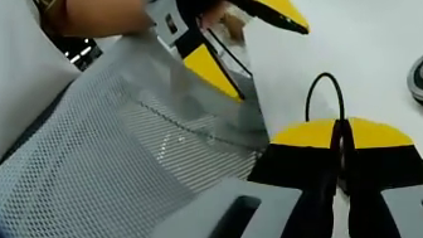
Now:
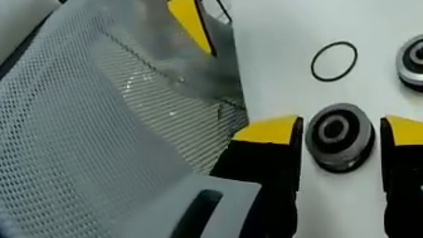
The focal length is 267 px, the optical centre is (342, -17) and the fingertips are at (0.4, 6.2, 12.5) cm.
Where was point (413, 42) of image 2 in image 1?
[422, 60]
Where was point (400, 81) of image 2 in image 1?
[415, 100]
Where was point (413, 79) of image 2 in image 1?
out of view
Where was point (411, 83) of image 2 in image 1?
out of view
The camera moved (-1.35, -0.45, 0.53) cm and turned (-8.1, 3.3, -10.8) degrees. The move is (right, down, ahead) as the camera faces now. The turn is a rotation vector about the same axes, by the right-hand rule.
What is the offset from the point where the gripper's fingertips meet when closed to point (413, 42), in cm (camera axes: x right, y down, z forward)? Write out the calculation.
In image 1: (422, 60)
Lens distortion: small
Without the rotation = (422, 60) rotated by (8.1, -3.3, 10.8) degrees = (392, 31)
Disparity in x = 392 - 413 = -21 px
Pixels from centre = 392 - 342 = 50 px
Depth = (focal length · move right - pixels from centre · move ahead) / disparity = (267 · (-1.35) - 50 · 0.53) / (-21) = (-360.45 - 26.5) / (-21) = -386.95 / (-21) = 18.4 cm
Right of the camera ≈ 5.1 cm
Down from the camera ≈ 4.2 cm
From the fingertips = (right, down, depth) - fingertips = (5.1, 4.2, 18.4) - (0.4, 6.2, 12.5) = (4.7, -2.0, 5.9) cm
If I closed now, would that point be between the fingertips? no
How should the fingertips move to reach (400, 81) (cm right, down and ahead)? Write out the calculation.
In image 1: (415, 100)
Lens distortion: noticeable, but triangulation still works here
Without the rotation = (415, 100) rotated by (8.1, -3.3, 10.8) degrees = (377, 66)
Disparity in x = 377 - 400 = -23 px
Pixels from centre = 377 - 342 = 35 px
Depth = (focal length · move right - pixels from centre · move ahead) / disparity = (267 · (-1.35) - 35 · 0.53) / (-23) = (-360.45 - 18.55) / (-23) = -379 / (-23) = 16.5 cm
Right of the camera ≈ 3.9 cm
Down from the camera ≈ 6.4 cm
From the fingertips = (right, down, depth) - fingertips = (3.9, 6.4, 16.5) - (0.4, 6.2, 12.5) = (3.5, 0.2, 4.0) cm
If I closed now, would that point be between the fingertips? no
